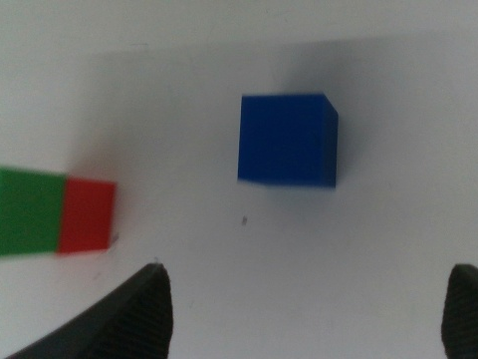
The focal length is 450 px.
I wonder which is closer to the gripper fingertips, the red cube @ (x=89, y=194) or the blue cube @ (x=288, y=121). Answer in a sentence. Weighing the red cube @ (x=89, y=194) against the blue cube @ (x=288, y=121), the one closer to the hand is the blue cube.
